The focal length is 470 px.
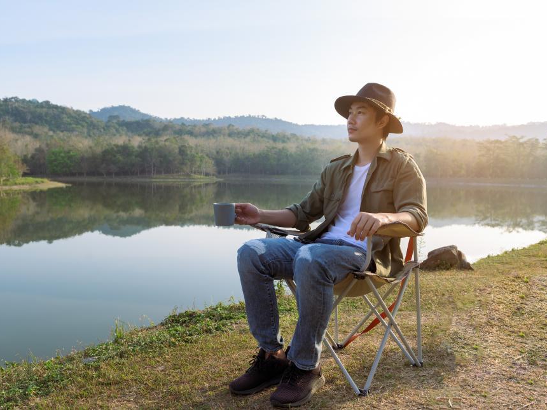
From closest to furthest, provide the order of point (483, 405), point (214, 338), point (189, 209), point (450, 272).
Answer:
point (483, 405) < point (214, 338) < point (450, 272) < point (189, 209)

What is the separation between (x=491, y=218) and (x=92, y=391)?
20.5m

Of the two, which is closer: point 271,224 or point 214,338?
point 271,224

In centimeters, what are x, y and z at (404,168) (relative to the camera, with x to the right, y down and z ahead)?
(55, -15, 199)

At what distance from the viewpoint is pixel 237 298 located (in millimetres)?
5894

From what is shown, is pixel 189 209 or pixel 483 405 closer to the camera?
pixel 483 405

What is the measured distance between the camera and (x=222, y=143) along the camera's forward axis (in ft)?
235

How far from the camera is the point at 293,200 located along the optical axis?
1038 inches

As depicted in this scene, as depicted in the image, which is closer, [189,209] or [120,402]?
[120,402]

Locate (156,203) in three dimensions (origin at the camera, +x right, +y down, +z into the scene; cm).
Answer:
(-650, -7, 2610)

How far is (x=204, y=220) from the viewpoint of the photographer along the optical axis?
62.2 feet

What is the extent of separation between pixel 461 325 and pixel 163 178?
55.7 meters

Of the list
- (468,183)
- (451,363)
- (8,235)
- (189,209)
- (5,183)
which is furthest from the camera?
(468,183)

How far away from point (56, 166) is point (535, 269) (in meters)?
54.4

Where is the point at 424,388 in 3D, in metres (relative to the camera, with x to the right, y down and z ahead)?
(0.62, 0.76, 1.97)

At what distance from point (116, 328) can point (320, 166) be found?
184 ft

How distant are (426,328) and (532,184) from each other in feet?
164

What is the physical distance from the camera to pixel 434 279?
4.48 m

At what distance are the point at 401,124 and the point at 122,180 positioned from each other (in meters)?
56.1

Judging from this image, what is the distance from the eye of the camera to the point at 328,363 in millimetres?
2256

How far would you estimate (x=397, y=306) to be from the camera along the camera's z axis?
82.5 inches

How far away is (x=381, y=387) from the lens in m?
1.97

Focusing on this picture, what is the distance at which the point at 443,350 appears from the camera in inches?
94.2
